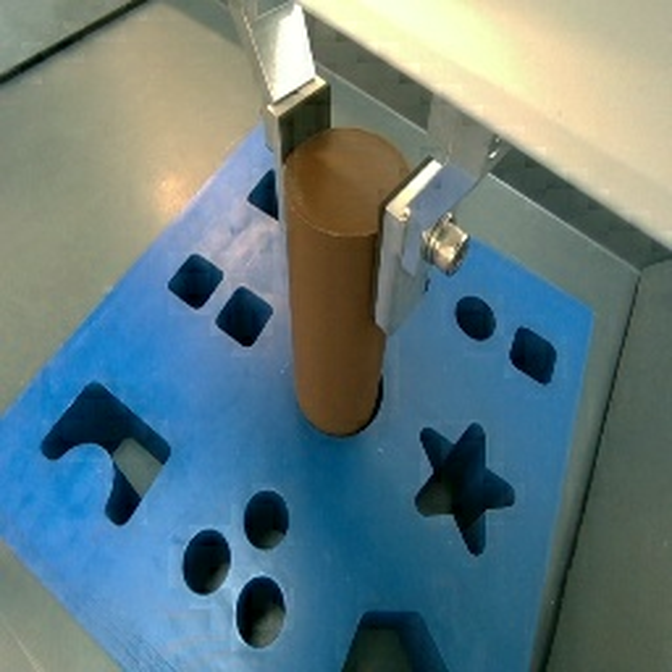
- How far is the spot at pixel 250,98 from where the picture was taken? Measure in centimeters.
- Roughly 37.5 cm
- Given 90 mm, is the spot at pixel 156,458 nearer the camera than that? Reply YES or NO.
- NO
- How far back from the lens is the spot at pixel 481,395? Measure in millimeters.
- Roughly 204 mm
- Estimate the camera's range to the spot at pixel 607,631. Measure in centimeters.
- Roughly 19.1 cm
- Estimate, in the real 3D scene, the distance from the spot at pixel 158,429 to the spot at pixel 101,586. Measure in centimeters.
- Roughly 5.1 cm
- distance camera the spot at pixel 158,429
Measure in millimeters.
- Roughly 184 mm
